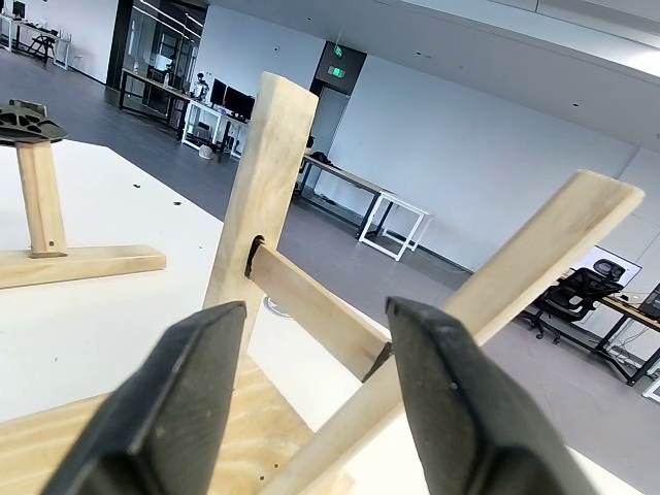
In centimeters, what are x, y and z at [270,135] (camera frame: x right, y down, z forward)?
(-2.7, -6.5, 15.0)

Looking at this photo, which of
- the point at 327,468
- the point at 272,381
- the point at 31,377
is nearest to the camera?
the point at 327,468

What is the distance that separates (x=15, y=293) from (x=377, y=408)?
320mm

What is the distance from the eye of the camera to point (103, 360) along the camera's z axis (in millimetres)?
239

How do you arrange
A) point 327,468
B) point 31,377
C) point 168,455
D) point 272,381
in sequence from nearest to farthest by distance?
point 168,455 < point 327,468 < point 31,377 < point 272,381

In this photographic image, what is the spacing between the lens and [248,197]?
0.16 m

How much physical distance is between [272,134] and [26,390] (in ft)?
0.74

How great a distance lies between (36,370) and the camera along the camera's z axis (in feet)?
0.70

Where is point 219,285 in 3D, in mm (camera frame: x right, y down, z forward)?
(-64, 8, 187)

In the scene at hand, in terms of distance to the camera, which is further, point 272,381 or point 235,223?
point 272,381

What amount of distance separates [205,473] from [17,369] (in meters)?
0.23

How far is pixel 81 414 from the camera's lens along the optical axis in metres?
0.20

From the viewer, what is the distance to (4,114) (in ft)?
0.77

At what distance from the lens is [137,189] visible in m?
0.54

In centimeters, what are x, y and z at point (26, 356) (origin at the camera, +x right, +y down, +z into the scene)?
(-21.2, 6.0, 21.8)

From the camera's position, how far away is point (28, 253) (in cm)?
29.0

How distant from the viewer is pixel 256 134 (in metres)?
0.15

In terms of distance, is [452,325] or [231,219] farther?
[231,219]

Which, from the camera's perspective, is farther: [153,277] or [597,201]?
[153,277]

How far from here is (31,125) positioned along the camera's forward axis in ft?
0.81

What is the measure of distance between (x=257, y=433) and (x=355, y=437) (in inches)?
4.64

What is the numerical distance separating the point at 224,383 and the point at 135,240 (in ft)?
1.29
